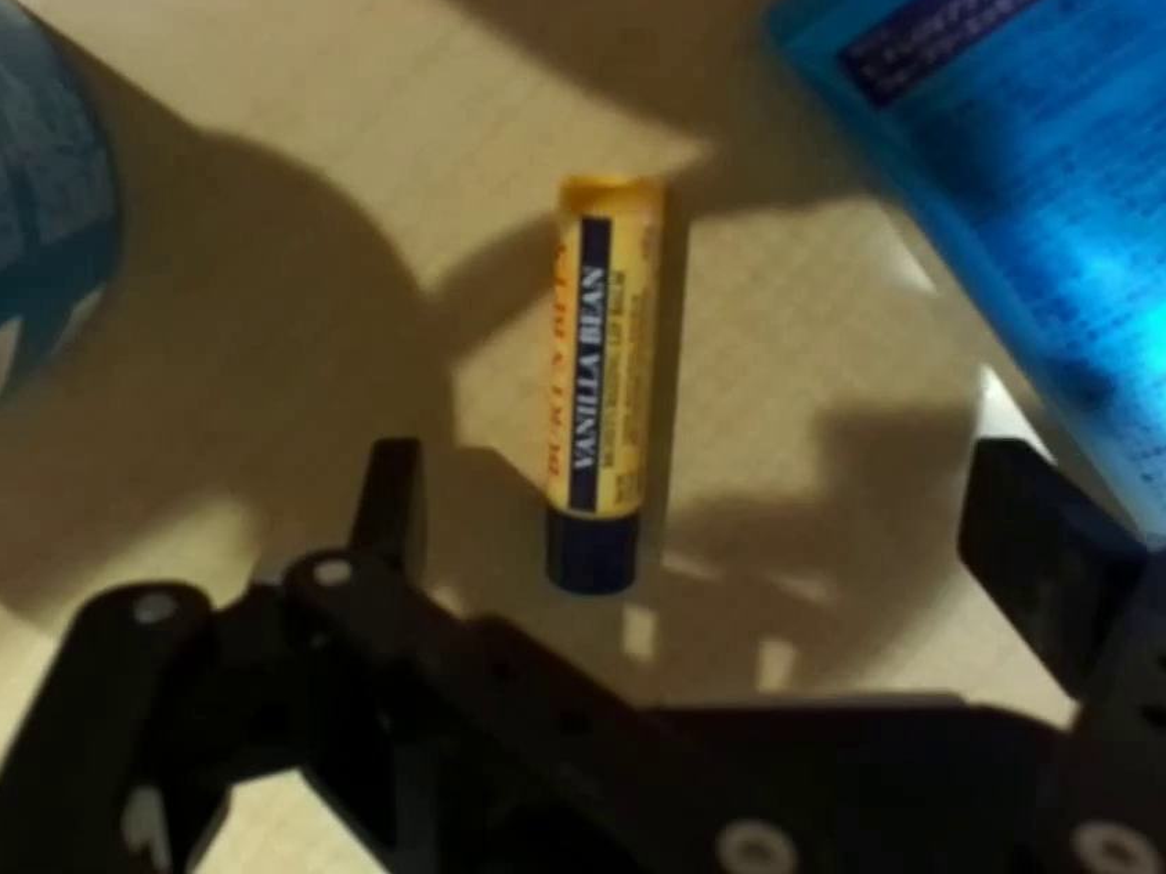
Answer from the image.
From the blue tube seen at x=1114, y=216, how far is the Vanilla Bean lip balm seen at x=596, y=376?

0.075 meters

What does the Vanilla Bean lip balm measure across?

0.015 meters

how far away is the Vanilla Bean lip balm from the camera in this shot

0.153 meters

